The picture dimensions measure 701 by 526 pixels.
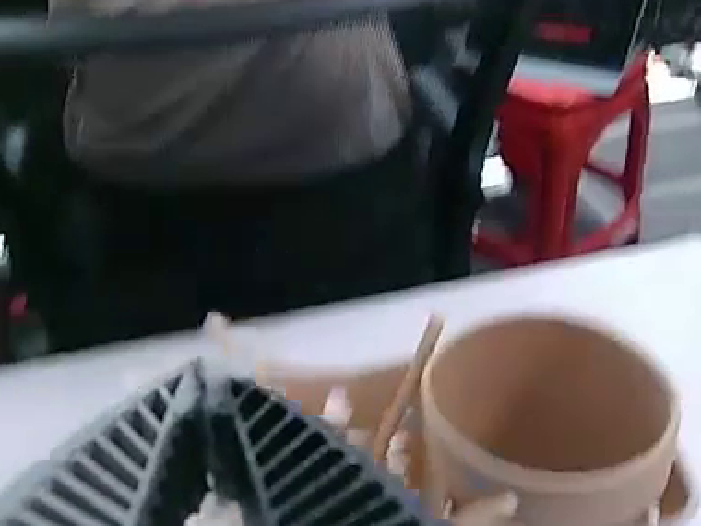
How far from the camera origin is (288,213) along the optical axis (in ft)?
2.466

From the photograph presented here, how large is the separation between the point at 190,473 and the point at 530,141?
134.3 cm

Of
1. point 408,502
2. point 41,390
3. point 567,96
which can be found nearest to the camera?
point 408,502

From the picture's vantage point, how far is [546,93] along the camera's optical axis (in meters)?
1.374

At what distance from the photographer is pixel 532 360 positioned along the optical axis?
31.8 cm

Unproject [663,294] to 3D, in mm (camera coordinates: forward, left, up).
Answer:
(552, -195, -19)

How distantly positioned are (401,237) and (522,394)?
481mm

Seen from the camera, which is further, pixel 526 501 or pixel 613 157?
pixel 613 157

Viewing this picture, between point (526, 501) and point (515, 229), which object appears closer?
point (526, 501)

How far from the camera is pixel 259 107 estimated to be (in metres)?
0.684

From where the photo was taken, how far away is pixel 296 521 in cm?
10.0

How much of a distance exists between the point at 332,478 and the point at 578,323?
0.217m

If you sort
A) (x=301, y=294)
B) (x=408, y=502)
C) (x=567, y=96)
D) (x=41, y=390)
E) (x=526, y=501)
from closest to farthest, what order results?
(x=408, y=502) < (x=526, y=501) < (x=41, y=390) < (x=301, y=294) < (x=567, y=96)

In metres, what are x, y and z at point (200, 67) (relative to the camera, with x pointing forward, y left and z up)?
(0.646, 0.119, 0.155)

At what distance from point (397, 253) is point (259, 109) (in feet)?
0.672

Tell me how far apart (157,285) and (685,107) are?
170.4 cm

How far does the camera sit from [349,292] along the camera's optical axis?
30.86 inches

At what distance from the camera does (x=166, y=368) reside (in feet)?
1.693

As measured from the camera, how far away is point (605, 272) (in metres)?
0.571

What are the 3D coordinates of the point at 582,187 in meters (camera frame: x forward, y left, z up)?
(1.771, -0.470, 0.157)

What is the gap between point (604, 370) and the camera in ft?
1.001

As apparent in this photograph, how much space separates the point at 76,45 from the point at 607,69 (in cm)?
106.4

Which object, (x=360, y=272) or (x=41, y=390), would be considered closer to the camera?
(x=41, y=390)
